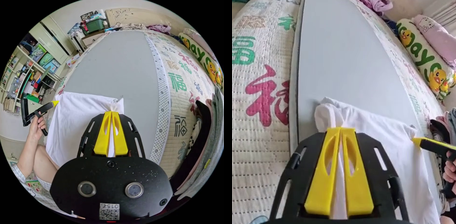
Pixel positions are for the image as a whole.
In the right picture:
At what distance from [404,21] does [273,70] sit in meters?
2.173

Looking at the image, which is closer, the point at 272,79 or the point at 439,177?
the point at 272,79

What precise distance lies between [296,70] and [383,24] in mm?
1781

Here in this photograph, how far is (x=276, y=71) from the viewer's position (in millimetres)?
267

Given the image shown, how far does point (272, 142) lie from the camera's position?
195 mm

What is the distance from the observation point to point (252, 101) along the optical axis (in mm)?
207

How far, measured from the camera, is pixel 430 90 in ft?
4.828

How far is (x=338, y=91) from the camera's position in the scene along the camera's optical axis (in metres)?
0.328

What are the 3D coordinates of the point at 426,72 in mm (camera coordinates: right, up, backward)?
(993, 490, -1451)

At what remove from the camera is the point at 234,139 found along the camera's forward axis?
15.9 cm

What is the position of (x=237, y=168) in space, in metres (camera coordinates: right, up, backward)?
(-0.147, -0.074, -0.143)

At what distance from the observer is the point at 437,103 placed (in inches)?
56.55

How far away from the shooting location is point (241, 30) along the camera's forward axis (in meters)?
0.268

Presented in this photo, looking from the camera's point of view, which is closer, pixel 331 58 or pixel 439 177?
pixel 331 58

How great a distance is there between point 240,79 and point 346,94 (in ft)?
0.779

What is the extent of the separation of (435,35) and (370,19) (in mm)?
842

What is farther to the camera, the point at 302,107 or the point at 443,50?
the point at 443,50
